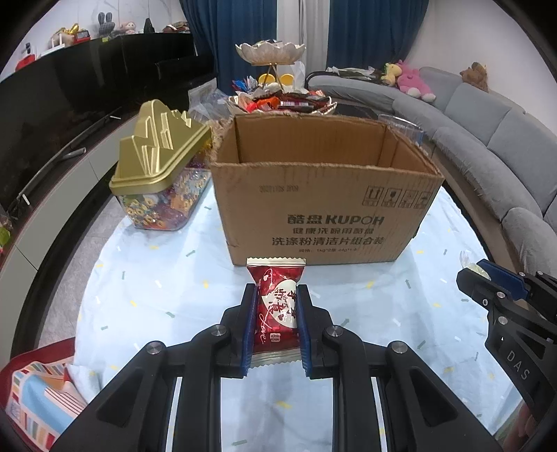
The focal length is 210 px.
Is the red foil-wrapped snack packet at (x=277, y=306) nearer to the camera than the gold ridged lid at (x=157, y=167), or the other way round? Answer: red foil-wrapped snack packet
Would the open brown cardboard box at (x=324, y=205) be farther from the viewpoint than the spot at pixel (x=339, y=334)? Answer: yes
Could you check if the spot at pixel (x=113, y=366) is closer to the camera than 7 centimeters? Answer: no
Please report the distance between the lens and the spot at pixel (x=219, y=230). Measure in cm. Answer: 32.0
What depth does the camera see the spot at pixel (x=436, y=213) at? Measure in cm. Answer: 34.5
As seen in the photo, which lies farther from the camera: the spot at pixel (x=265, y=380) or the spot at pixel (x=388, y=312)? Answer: spot at pixel (x=388, y=312)
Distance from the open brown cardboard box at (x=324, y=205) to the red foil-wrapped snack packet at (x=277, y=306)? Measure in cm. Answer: 12.0
